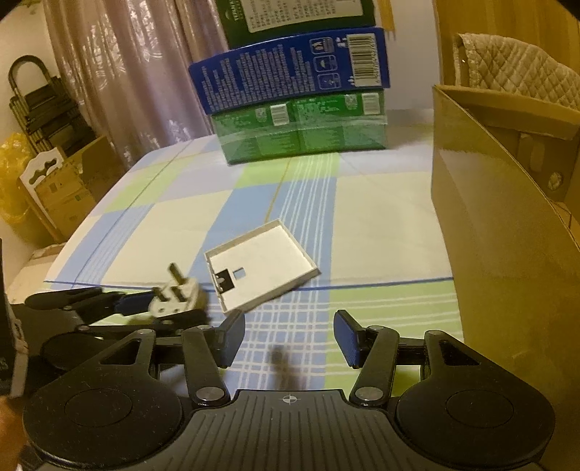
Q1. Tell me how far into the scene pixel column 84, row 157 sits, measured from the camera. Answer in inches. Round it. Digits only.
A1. 33

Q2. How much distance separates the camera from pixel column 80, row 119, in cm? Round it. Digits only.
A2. 130

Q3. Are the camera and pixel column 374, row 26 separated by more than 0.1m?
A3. Yep

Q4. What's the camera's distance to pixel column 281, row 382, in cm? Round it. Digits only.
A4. 17

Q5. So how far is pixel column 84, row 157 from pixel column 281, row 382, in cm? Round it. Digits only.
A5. 116

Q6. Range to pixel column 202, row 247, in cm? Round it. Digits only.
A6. 30

